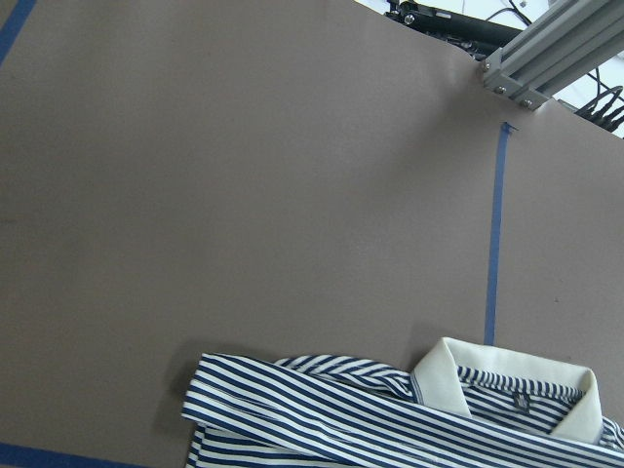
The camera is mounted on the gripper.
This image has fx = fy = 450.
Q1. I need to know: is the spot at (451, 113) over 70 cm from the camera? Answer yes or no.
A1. no

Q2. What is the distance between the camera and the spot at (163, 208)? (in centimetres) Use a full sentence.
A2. Measured from the camera, the spot at (163, 208) is 30 cm away.

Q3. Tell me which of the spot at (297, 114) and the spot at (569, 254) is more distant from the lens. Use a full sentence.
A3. Comparing the spot at (569, 254) and the spot at (297, 114), the more distant object is the spot at (569, 254).

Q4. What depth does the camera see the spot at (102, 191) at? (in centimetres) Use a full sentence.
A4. From where the picture was taken, the spot at (102, 191) is about 29 cm away.

